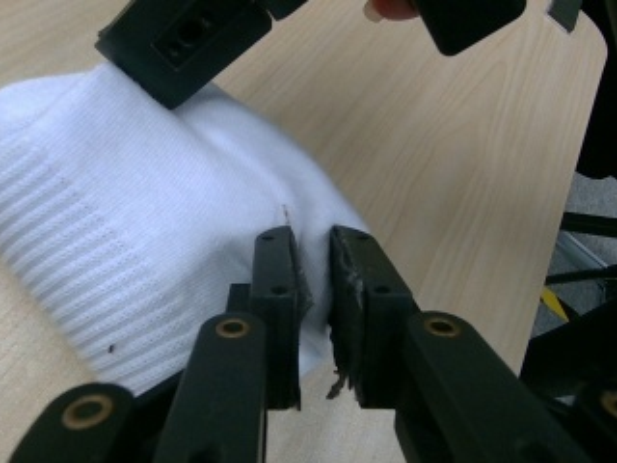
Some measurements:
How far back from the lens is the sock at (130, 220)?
approx. 9 centimeters
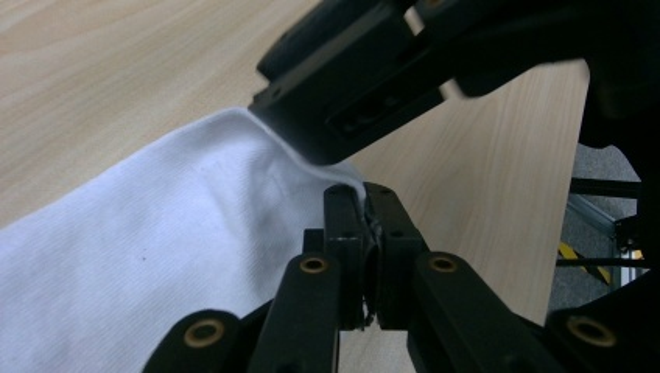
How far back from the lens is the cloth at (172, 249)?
approx. 11 centimeters
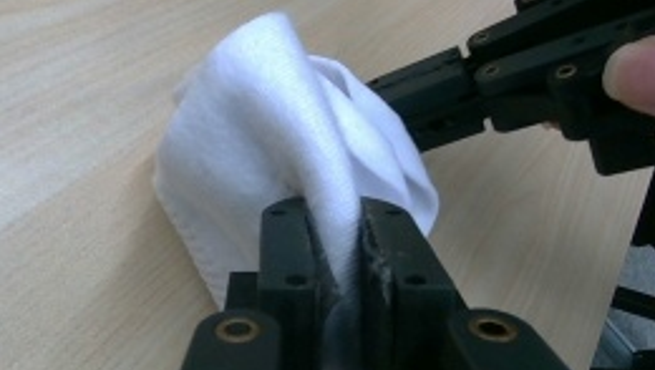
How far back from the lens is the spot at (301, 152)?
approx. 9 centimeters
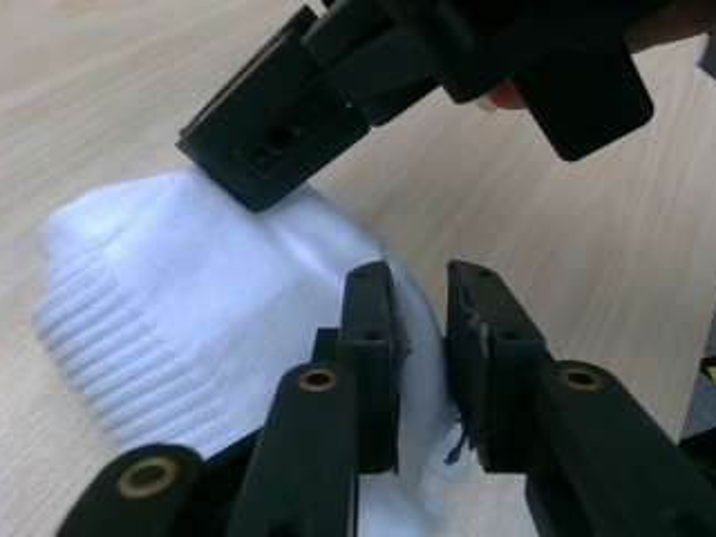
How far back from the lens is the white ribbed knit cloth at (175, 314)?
approx. 10 centimeters
